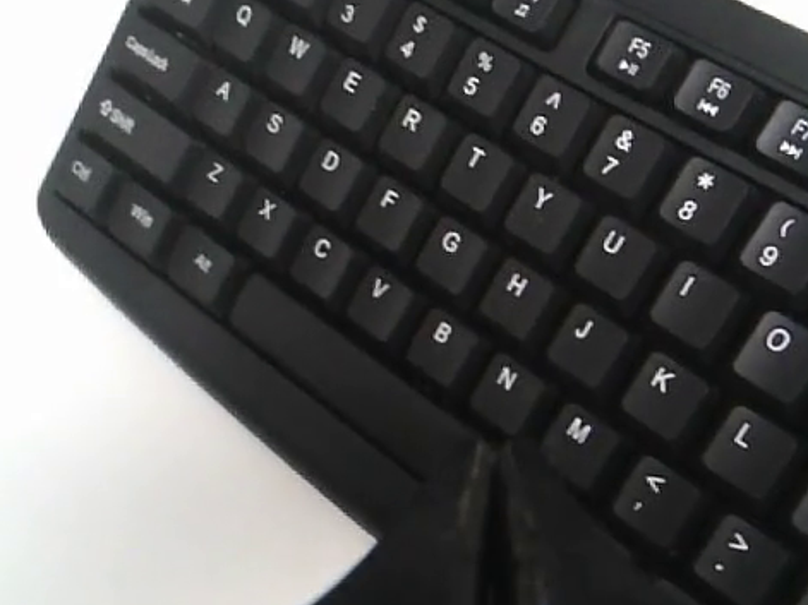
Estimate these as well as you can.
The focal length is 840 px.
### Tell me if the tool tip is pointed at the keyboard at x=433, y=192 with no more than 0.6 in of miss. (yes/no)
no

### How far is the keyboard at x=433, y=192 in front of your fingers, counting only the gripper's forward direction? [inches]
3.7 in along the approach axis.

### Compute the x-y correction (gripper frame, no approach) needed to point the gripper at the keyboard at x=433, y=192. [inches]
Go 0.5 in to the left and 1.2 in up.

